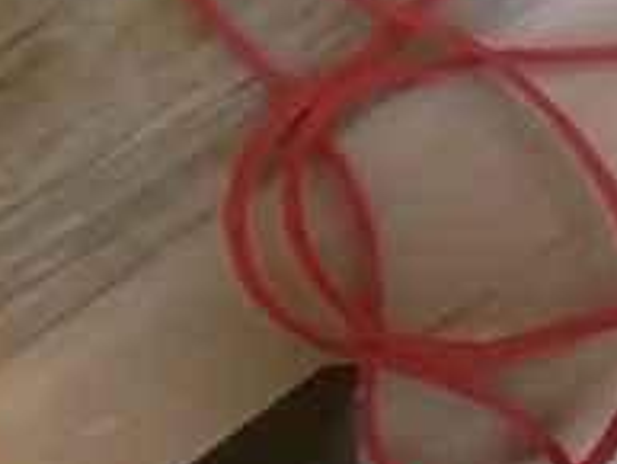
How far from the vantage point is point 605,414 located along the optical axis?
112mm

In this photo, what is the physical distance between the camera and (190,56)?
0.106 metres

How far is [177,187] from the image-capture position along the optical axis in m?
0.108

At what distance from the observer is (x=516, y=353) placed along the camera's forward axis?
4.38 inches

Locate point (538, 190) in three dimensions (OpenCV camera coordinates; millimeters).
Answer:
(25, -4, 109)

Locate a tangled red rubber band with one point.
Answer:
[471,123]

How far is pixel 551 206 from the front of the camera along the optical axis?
11.0 cm

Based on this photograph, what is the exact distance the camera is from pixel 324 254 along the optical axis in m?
0.109

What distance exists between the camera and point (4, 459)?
0.365 feet

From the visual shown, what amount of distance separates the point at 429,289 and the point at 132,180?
3.3 cm

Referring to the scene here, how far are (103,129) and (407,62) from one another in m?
0.032

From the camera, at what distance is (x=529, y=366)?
11.1 centimetres

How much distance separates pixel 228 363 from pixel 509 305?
3.1 cm

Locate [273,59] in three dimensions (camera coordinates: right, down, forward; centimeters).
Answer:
(-0.3, -1.8, 10.7)
